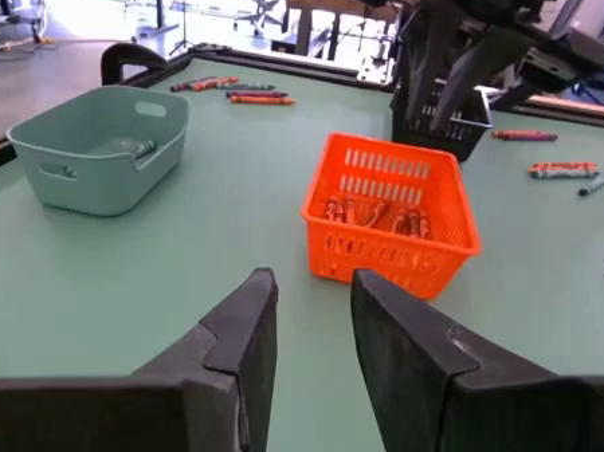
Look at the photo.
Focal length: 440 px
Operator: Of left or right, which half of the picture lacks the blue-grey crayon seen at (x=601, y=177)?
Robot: Left.
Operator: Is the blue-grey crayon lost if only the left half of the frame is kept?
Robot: Yes.
